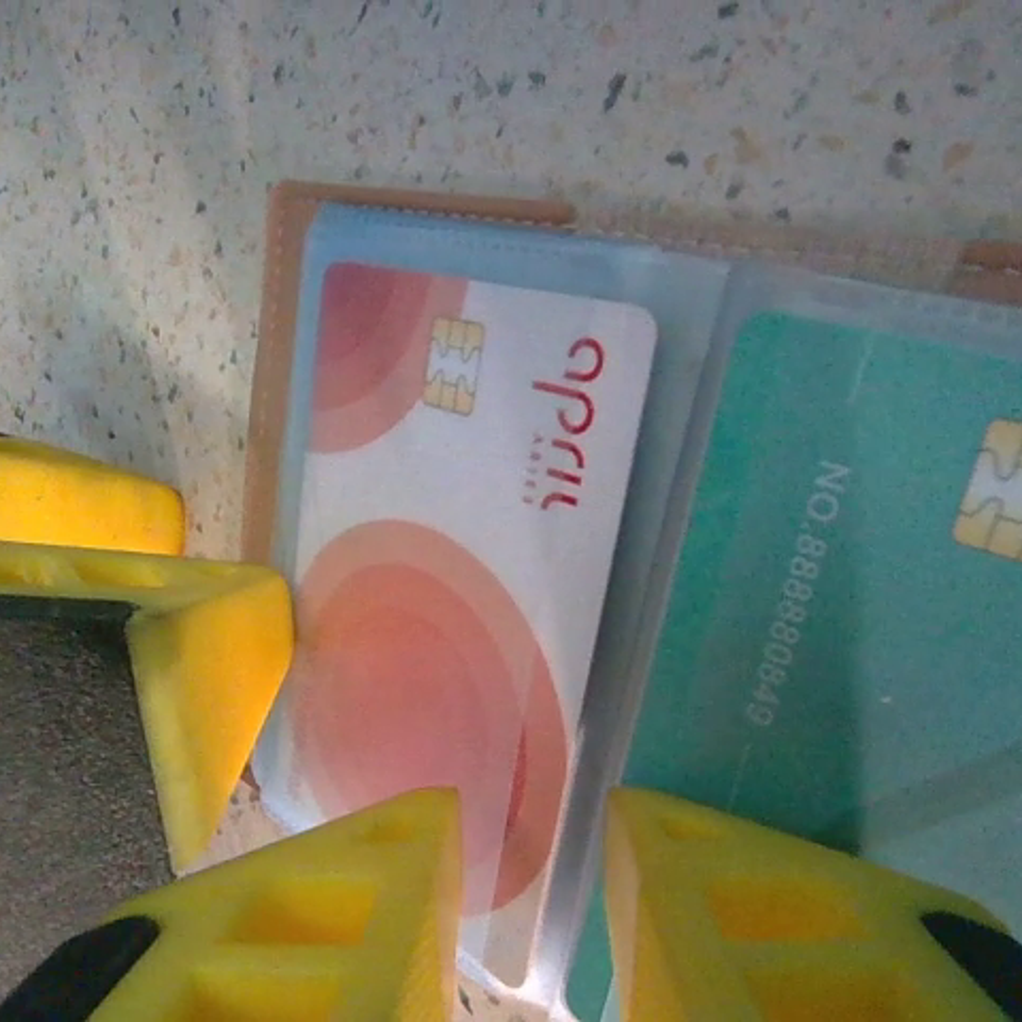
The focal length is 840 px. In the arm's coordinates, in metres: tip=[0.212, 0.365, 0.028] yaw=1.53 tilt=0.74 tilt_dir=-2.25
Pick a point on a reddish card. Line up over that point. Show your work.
Reddish card: pixel (454, 639)
Going straight down, the gripper lands at: (569, 808)
Gap right in the picture ≈ -0.017 m
Gap up in the picture ≈ 0.019 m
Picture right, in the arm's axes = (cos(yaw), sin(yaw)) = (cos(1.53), sin(1.53)) = (0.041, 0.999)
Picture up, in the arm's axes = (-sin(yaw), cos(yaw)) = (-0.999, 0.041)
Move = gap right · picture right + gap up · picture up = -0.017 · (0.041, 0.999) + 0.019 · (-0.999, 0.041) = (-0.020, -0.016) m
Target = tip + move = (0.212, 0.365) + (-0.020, -0.016) = (0.192, 0.349) m
Distance to move = √((-0.020)² + (-0.016)²) = 0.026 m
Lined up before moving (within 0.02 m)? 0.026 ≥ 0.02, so no
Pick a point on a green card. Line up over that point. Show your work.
Green card: pixel (859, 639)
Going straight down, the gripper lands at: (569, 808)
Gap right in the picture ≈ 0.033 m
Gap up in the picture ≈ 0.024 m
Picture right, in the arm's axes = (cos(yaw), sin(yaw)) = (cos(1.53), sin(1.53)) = (0.041, 0.999)
Picture up, in the arm's axes = (-sin(yaw), cos(yaw)) = (-0.999, 0.041)
Move = gap right · picture right + gap up · picture up = 0.033 · (0.041, 0.999) + 0.024 · (-0.999, 0.041) = (-0.023, 0.034) m
Target = tip + move = (0.212, 0.365) + (-0.023, 0.034) = (0.189, 0.399) m
Distance to move = √((-0.023)² + 0.034²) = 0.041 m
Lined up before moving (within 0.02 m)? 0.041 ≥ 0.02, so no
